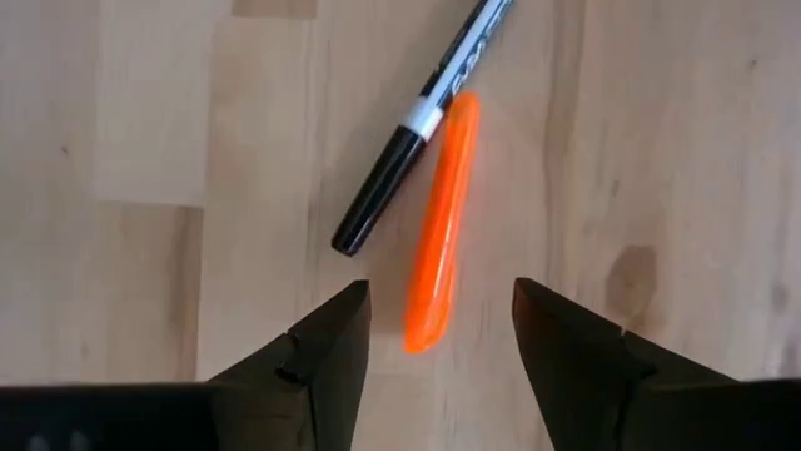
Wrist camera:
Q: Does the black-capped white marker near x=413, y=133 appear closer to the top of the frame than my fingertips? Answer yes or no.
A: Yes.
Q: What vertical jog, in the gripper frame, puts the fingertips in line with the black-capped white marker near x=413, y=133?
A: It's 3.7 cm up.
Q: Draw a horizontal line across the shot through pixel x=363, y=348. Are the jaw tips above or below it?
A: The jaw tips appear above pixel x=363, y=348 in the shot.
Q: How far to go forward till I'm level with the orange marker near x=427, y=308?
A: Roughly 2.0 cm.
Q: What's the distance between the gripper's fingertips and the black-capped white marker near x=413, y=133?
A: 5.4 cm, roughly.
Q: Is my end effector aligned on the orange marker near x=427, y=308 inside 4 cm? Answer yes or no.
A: yes
